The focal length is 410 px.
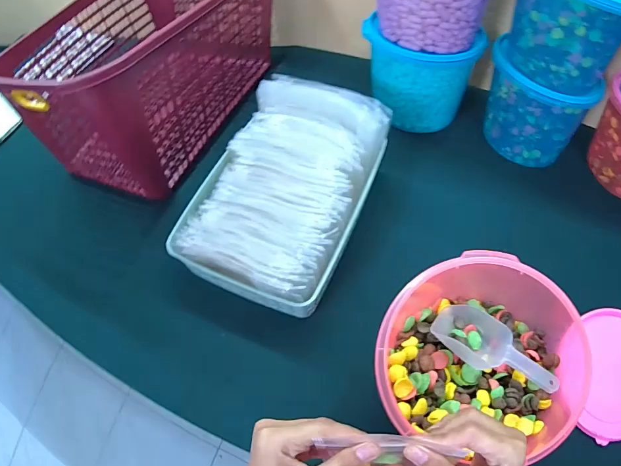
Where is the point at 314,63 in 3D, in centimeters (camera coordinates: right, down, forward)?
(0.1, -38.2, 86.2)

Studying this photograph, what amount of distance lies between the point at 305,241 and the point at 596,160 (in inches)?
22.72

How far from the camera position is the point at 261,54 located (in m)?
0.814

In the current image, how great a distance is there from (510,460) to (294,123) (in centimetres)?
53.9

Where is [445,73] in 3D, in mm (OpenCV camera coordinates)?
(217, -264, 603)

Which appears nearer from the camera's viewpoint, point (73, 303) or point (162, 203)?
point (73, 303)

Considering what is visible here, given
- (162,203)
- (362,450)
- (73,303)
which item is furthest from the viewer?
(162,203)

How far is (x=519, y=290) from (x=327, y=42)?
0.713 meters

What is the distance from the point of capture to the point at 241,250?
500mm

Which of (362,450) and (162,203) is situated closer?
(362,450)

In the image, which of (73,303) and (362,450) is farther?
(73,303)

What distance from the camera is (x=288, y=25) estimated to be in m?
0.865

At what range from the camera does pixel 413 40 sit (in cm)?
56.6

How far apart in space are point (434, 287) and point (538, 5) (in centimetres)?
42.7

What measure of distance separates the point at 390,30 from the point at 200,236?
425 millimetres

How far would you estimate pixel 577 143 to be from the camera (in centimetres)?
68.7

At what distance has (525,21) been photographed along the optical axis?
18.90 inches

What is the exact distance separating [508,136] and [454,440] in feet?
1.889

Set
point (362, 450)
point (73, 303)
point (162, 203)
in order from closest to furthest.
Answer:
point (362, 450), point (73, 303), point (162, 203)

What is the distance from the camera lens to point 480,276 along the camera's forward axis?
45.2cm

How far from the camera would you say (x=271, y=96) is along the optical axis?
2.044 ft

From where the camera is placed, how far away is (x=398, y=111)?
2.326 ft

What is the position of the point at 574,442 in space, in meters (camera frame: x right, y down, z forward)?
(0.350, 0.291, 0.409)
